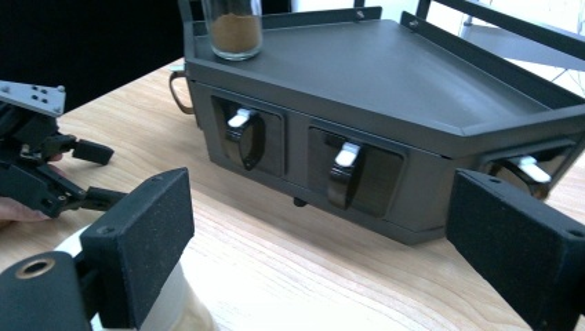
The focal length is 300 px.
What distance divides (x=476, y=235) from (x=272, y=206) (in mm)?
245

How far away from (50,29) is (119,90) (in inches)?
30.65

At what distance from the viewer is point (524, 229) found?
0.069 m

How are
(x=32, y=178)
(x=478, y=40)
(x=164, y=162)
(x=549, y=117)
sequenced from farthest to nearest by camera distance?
(x=478, y=40) → (x=164, y=162) → (x=32, y=178) → (x=549, y=117)

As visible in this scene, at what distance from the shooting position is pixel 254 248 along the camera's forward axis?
0.278 metres

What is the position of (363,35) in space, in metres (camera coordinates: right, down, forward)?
(0.092, -0.168, 0.381)

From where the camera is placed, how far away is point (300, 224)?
300mm

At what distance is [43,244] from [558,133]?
17.41 inches

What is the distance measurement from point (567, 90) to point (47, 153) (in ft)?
1.533

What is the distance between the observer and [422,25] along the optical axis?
0.375 metres

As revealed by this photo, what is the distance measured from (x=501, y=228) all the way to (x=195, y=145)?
1.226ft

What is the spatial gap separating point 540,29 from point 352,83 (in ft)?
0.506

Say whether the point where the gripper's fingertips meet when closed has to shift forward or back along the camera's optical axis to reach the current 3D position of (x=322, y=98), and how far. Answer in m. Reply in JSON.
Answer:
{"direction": "forward", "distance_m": 0.113}

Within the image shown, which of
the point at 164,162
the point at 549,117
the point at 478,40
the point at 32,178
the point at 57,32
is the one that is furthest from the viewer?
the point at 478,40

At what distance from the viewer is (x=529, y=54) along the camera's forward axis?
1.539 meters

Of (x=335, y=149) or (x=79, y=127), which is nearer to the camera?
(x=335, y=149)

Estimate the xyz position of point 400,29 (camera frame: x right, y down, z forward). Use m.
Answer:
(0.145, -0.182, 0.396)

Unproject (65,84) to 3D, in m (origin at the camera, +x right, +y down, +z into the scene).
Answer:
(-0.839, -0.305, 1.105)

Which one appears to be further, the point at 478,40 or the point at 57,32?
the point at 478,40

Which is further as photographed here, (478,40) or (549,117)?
(478,40)

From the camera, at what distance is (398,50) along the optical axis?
34.2 cm

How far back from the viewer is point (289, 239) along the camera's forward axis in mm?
287

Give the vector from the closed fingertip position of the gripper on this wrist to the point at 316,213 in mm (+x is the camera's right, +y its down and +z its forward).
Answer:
(17, 40, 199)

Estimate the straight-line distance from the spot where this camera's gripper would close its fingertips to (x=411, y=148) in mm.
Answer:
125

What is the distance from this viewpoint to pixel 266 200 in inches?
12.74

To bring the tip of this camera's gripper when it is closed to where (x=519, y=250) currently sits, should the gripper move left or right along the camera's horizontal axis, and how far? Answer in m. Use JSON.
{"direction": "right", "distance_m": 0.045}

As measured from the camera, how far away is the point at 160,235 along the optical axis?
0.255 feet
